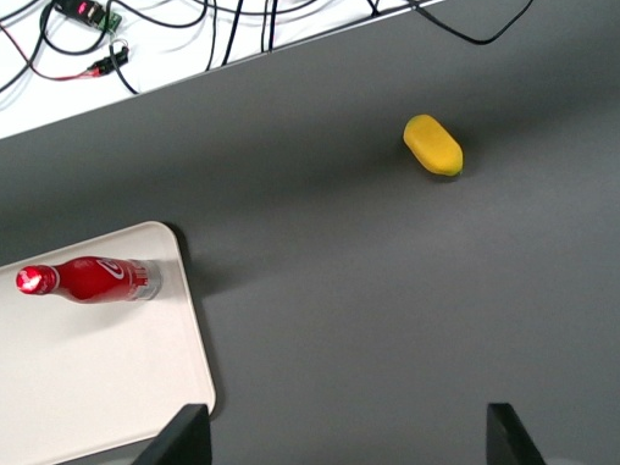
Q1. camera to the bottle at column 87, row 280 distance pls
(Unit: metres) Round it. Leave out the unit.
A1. 0.48

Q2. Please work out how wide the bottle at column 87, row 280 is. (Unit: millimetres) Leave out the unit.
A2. 49

